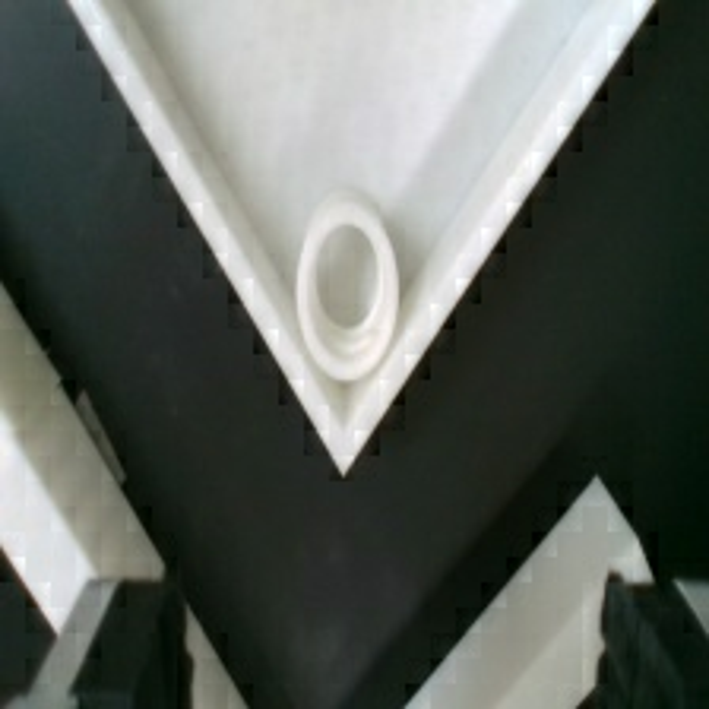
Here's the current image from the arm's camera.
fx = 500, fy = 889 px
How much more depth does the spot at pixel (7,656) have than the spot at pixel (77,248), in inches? 1.0 inches.
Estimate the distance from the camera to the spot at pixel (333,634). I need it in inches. 6.7 inches.
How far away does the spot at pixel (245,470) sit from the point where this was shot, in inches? 6.3 inches.
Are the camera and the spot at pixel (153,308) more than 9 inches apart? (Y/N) N.
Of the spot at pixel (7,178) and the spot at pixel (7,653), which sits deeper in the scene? The spot at pixel (7,653).
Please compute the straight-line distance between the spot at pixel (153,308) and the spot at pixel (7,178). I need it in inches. 1.8 inches.
